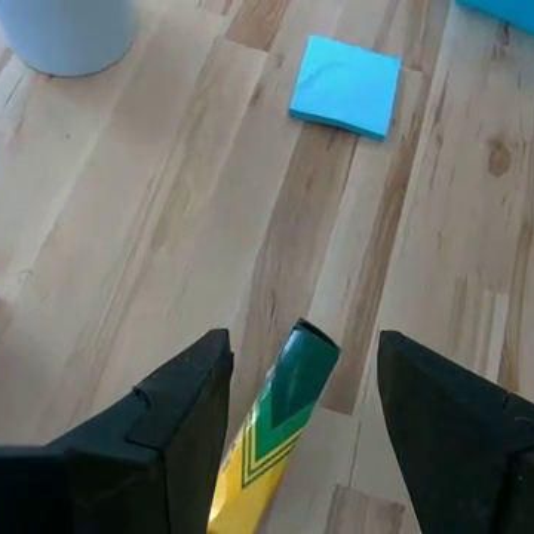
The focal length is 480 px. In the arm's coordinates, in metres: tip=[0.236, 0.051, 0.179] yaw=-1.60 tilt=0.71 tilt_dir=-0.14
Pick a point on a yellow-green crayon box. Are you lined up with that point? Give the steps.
Yellow-green crayon box: pixel (273, 423)
Going straight down, the gripper lands at: (265, 405)
Offset right in the image ~ 0.003 m
Offset up in the image ~ -0.008 m
Image right, in the arm's axes = (cos(yaw), sin(yaw)) = (cos(-1.60), sin(-1.60)) = (-0.029, -1.000)
Image up, in the arm's axes = (-sin(yaw), cos(yaw)) = (1.000, -0.029)
Move = offset right * image right + offset up * image up = 0.003 * (-0.029, -1.000) + (-0.008) * (1.000, -0.029) = (-0.008, -0.003) m
Target = tip + move = (0.236, 0.051) + (-0.008, -0.003) = (0.228, 0.048) m
Length of the move = sqrt((-0.008)**2 + (-0.003)**2) = 0.009 m
Lined up (within 0.02 m)? 0.009 < 0.02, so yes
